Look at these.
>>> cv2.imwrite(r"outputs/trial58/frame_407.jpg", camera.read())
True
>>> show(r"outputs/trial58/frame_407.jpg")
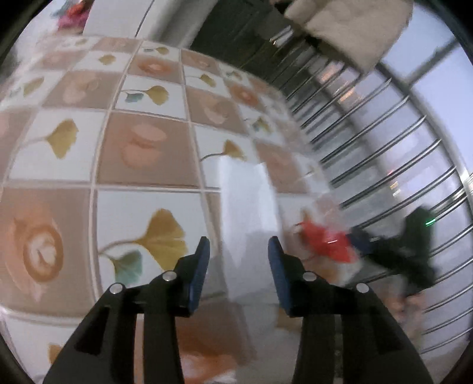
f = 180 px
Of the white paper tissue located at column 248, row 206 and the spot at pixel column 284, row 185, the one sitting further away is the spot at pixel column 284, row 185.
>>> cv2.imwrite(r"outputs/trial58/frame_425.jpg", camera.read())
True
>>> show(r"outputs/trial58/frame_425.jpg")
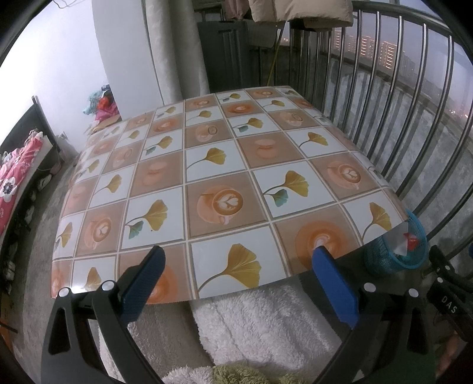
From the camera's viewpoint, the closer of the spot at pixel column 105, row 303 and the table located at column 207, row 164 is the spot at pixel column 105, row 303.
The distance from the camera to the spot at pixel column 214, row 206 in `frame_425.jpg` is 22.3 centimeters.
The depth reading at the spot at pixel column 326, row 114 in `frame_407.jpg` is 97.0 centimeters.
